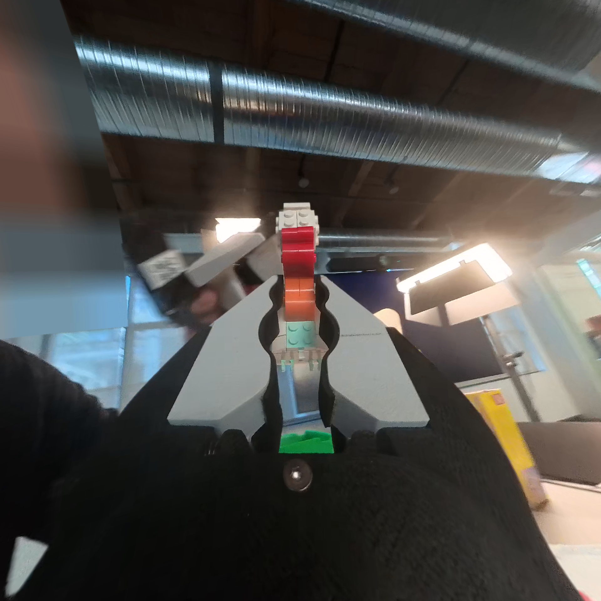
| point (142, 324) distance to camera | 2.95 m |
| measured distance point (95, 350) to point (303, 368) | 2.50 m |
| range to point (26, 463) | 0.26 m |
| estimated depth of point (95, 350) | 2.75 m |
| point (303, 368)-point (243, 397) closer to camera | point (243, 397) |
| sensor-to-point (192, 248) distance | 2.60 m |
